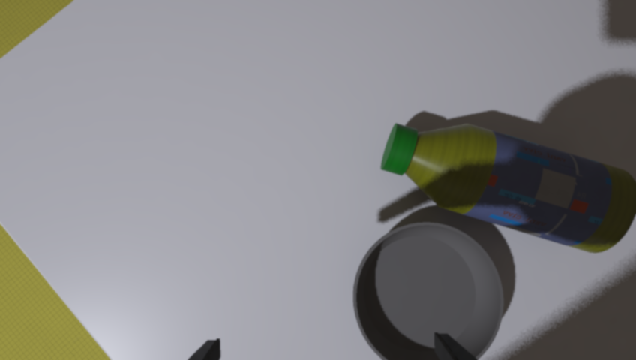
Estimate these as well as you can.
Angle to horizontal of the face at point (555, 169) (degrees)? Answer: 17 deg
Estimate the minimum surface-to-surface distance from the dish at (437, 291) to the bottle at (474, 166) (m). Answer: 0.009m
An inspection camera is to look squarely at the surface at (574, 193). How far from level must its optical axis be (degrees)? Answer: 86 deg
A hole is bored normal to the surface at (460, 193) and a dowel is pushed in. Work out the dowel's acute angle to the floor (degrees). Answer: 45 deg
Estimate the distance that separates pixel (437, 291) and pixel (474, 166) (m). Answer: 0.088m
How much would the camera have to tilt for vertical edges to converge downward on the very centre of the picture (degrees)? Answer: 7 deg
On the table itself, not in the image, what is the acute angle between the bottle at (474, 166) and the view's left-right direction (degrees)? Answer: 17 deg
